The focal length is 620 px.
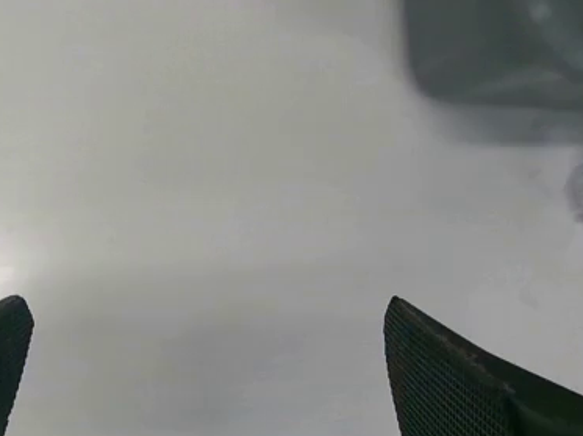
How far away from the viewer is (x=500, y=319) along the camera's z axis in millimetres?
463

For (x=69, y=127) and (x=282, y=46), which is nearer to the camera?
(x=69, y=127)

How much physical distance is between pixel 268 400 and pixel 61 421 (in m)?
0.125

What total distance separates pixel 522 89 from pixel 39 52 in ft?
0.959

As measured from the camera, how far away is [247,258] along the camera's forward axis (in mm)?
389

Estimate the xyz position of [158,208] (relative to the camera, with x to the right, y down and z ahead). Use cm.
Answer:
(-8.1, -0.6, 37.0)

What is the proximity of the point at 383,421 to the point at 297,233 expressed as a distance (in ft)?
0.453

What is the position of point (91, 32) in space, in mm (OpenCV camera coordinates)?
(-122, -114, 368)

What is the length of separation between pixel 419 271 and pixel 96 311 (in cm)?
22.4

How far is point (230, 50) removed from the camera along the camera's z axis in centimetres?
40.4

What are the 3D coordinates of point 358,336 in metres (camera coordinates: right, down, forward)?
(0.044, 0.079, 0.414)

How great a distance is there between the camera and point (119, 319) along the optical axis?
0.351 metres

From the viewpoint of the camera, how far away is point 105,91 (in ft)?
1.202

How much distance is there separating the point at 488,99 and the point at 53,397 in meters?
0.336

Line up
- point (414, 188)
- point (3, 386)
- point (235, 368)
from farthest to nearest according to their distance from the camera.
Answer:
point (414, 188) > point (235, 368) > point (3, 386)

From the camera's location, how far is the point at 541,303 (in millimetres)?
481

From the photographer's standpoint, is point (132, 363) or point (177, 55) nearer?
point (132, 363)

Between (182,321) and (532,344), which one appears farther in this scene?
(532,344)

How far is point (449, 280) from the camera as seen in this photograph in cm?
44.9

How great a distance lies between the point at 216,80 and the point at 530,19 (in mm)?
185

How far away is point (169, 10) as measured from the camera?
391mm

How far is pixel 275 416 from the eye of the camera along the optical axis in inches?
15.07

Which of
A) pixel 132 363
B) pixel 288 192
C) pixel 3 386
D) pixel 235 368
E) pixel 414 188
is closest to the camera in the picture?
pixel 3 386
